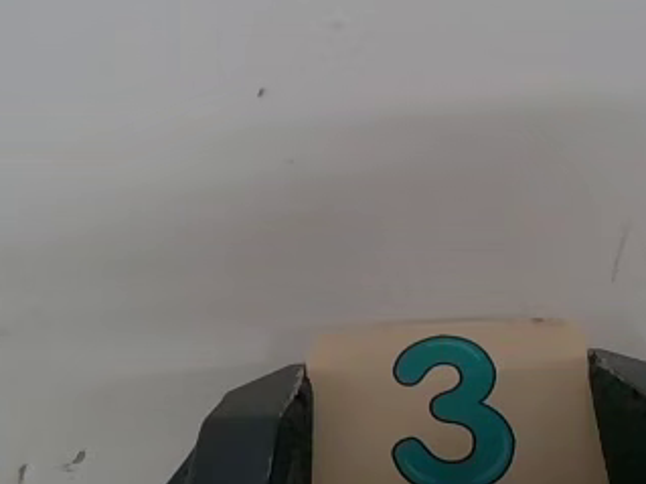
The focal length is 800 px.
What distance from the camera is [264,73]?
14.6 cm

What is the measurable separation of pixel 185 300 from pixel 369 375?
0.035 metres

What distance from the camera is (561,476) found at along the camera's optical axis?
8.5cm

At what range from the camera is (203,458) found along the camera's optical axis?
7.2 cm

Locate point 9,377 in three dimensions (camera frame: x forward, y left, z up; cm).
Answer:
(11.2, 4.3, -1.9)

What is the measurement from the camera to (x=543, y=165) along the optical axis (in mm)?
127

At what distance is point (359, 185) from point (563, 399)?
5.1 centimetres

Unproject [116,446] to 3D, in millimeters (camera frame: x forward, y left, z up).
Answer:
(104, 27, -27)

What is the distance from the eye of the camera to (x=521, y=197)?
0.403 ft

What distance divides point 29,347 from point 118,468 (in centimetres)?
2.4

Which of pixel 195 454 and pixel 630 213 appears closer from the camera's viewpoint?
pixel 195 454

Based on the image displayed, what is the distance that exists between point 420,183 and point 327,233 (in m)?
0.017

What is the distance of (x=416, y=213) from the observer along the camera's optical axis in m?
0.123

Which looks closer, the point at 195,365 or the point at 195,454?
the point at 195,454

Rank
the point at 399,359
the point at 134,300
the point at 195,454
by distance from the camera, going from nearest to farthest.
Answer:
the point at 195,454
the point at 399,359
the point at 134,300

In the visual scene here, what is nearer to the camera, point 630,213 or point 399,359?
point 399,359

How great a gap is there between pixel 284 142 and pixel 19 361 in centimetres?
5.4

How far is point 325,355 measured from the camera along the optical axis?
0.319 feet

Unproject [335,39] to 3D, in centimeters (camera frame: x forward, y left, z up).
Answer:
(15.0, -0.2, 3.7)

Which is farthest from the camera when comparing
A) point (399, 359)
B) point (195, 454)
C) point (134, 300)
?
point (134, 300)

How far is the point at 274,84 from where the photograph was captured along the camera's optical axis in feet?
0.472

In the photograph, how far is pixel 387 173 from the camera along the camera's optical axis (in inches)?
5.07

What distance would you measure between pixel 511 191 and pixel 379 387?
0.045 metres
